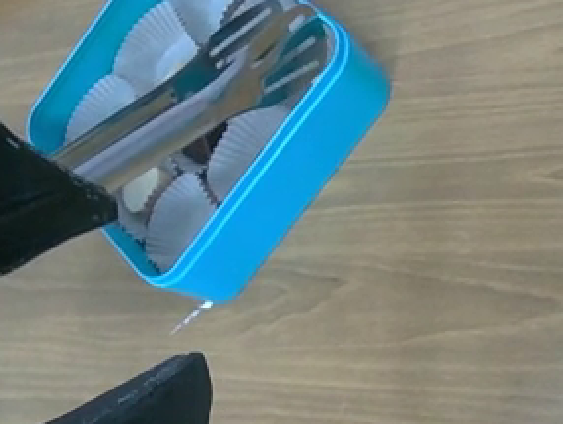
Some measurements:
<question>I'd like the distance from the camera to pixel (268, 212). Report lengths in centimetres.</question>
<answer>around 47.9 cm</answer>
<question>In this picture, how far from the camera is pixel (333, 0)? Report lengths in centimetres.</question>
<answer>around 53.9 cm</answer>
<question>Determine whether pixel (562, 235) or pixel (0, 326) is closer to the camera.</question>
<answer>pixel (562, 235)</answer>
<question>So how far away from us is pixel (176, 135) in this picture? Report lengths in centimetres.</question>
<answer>around 45.2 cm</answer>
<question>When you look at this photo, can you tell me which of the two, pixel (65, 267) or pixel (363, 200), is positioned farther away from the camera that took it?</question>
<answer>pixel (65, 267)</answer>
